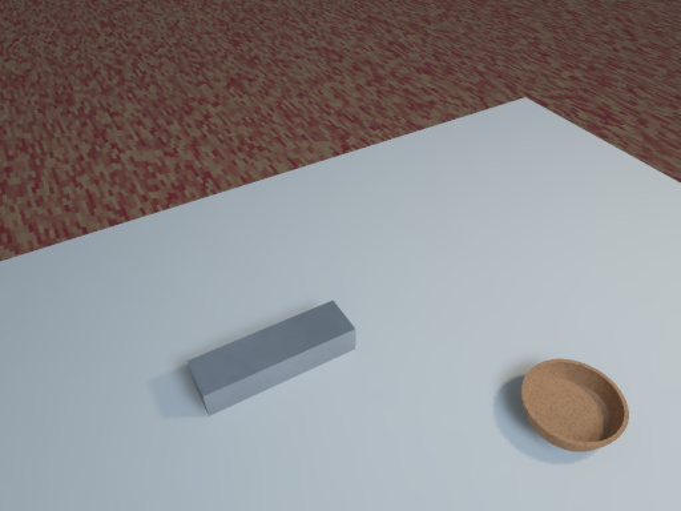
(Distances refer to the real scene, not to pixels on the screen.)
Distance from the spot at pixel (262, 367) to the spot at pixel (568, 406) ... 21.5 centimetres
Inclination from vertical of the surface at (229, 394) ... 0°
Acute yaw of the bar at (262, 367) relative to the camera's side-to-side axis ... 30°
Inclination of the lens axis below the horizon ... 42°
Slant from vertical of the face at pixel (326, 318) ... 90°
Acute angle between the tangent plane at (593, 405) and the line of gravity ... 90°
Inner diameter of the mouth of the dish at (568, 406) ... 6.3 centimetres
